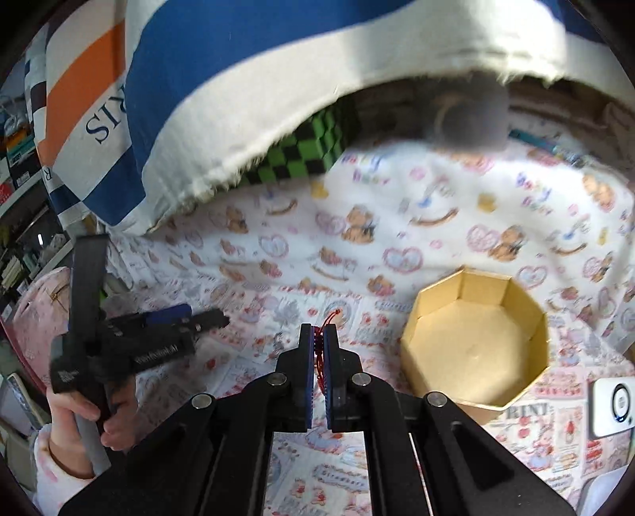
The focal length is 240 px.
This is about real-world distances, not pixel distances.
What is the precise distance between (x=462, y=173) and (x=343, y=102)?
4.87 inches

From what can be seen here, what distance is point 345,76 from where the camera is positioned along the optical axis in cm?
11.7

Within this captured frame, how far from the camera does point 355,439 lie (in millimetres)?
146

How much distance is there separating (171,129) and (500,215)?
0.735 ft

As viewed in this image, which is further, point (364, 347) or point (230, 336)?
point (230, 336)

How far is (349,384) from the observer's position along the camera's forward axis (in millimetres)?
76

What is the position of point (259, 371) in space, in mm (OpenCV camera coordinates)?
(-55, 99, 212)

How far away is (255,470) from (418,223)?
0.187 metres

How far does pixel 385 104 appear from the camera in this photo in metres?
0.212

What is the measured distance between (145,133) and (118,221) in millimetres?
218

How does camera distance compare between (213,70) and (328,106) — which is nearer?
(213,70)

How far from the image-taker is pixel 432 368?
16.9cm

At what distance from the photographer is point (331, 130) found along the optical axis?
16.2 centimetres

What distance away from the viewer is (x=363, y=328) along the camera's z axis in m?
0.224

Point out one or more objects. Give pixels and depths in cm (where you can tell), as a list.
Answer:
- printed cloth (246, 326): 26.0 cm
- open gold box (476, 341): 17.2 cm
- red cord bracelet (319, 341)

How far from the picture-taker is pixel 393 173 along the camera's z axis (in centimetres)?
15.9

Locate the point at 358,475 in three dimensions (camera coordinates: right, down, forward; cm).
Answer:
(2.8, 14.5, 12.2)

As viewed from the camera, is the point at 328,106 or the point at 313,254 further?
the point at 313,254
